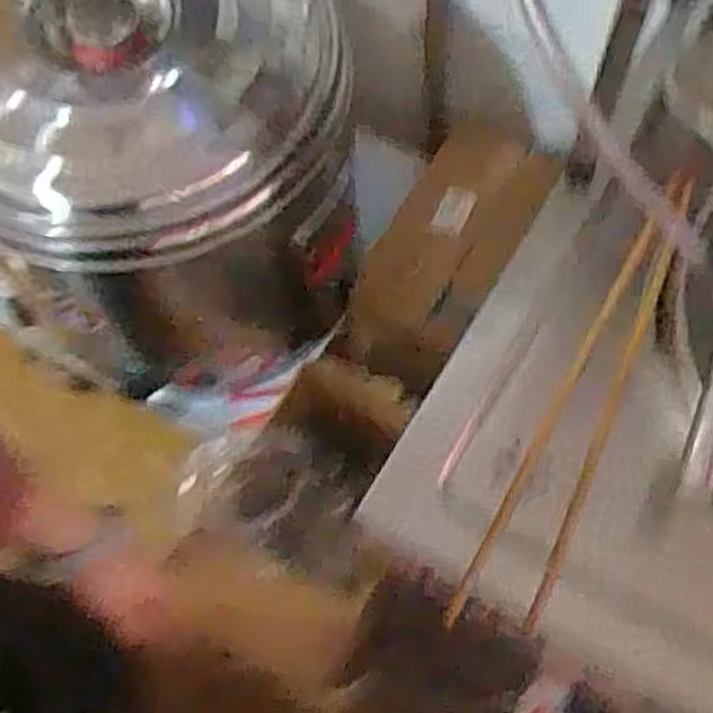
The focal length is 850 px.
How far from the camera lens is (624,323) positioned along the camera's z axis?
62.8cm

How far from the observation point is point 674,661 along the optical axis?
0.55m

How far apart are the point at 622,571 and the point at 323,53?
593mm

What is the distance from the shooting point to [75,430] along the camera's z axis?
1431 millimetres

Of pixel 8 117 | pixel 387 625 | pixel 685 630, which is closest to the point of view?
pixel 685 630

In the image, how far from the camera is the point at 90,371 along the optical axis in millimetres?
1040

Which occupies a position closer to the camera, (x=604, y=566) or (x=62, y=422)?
(x=604, y=566)

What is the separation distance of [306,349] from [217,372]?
10.7 centimetres

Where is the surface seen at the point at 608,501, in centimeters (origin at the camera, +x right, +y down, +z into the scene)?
(17.9, 10.3, 59.2)

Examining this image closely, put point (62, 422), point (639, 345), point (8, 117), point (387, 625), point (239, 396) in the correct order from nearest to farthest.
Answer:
point (639, 345)
point (8, 117)
point (239, 396)
point (387, 625)
point (62, 422)

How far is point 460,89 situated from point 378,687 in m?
0.85

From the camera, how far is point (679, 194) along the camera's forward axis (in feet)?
2.00

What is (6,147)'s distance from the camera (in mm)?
745

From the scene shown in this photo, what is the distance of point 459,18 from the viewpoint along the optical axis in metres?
1.10

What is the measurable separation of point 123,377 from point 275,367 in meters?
0.18

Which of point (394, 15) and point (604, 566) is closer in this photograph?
point (604, 566)

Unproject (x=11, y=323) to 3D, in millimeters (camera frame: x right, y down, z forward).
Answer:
(-422, -40, 1080)

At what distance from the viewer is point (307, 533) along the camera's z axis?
0.95 meters

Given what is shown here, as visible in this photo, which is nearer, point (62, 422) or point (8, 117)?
point (8, 117)

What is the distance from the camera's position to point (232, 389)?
101.4 cm

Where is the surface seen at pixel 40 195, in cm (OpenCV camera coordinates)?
(-26.3, -13.4, 73.4)

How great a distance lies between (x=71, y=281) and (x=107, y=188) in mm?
118

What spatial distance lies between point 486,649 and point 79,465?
0.70 metres
